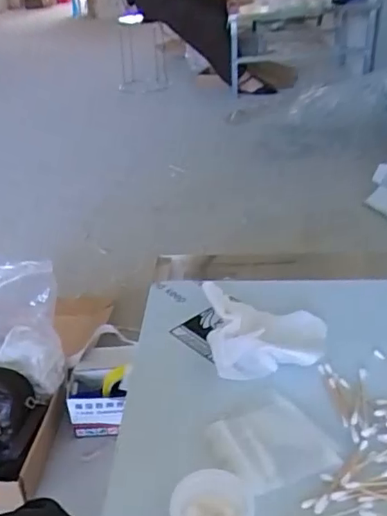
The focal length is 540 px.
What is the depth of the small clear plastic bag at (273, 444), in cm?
42.5
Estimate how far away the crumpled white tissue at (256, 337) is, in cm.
53.2
